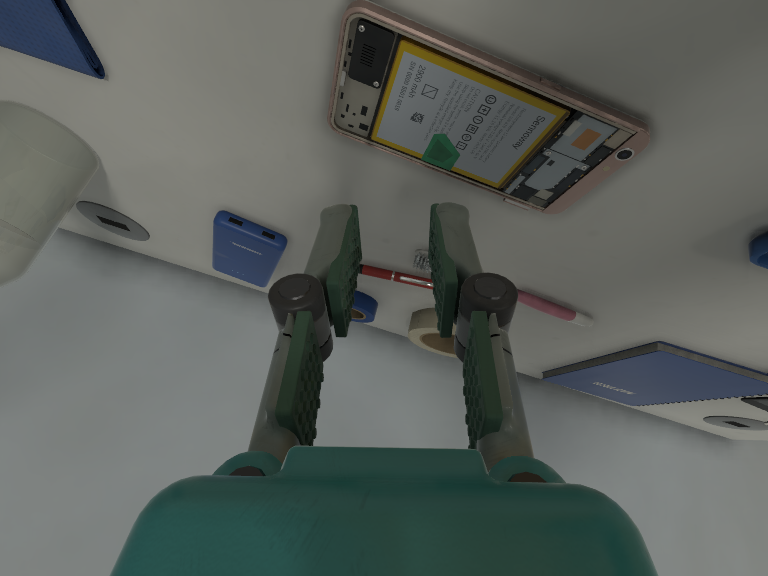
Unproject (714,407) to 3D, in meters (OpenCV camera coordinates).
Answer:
(0.452, 0.163, 0.523)

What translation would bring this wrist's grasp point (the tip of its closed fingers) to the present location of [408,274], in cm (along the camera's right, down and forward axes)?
(2.1, -0.1, 23.9)

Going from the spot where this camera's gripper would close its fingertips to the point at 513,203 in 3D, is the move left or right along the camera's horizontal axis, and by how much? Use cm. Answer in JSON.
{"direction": "right", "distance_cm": 7.8}

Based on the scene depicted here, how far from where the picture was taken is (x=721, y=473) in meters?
0.64

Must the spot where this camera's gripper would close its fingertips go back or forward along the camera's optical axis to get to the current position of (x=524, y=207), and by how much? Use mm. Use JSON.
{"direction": "forward", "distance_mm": 105}

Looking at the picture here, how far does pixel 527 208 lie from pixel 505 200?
1.5 cm

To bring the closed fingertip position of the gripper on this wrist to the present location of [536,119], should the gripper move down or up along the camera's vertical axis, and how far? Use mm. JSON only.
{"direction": "up", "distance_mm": 67}

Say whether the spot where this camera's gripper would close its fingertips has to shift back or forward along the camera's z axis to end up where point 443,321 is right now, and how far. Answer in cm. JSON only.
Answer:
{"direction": "back", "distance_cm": 2.0}

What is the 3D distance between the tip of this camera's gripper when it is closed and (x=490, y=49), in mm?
103

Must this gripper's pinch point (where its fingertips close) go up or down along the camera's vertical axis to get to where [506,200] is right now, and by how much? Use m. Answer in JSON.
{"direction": "up", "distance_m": 0.043}

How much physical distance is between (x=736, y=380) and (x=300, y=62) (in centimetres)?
49.3

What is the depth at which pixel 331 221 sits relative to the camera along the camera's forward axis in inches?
5.12

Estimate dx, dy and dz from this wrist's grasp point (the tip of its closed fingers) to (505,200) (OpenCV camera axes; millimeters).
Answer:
(72, -43, 103)

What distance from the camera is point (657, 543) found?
0.57 meters

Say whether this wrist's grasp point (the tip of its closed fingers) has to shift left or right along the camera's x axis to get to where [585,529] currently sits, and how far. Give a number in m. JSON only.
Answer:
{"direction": "right", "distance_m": 0.022}

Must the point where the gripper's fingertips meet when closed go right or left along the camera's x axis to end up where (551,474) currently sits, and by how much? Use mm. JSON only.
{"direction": "right", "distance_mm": 25}

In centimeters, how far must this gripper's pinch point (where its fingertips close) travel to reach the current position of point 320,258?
3.1

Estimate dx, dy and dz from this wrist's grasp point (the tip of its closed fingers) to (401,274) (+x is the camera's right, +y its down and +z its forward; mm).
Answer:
(14, -1, 238)

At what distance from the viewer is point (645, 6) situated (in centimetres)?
13.6
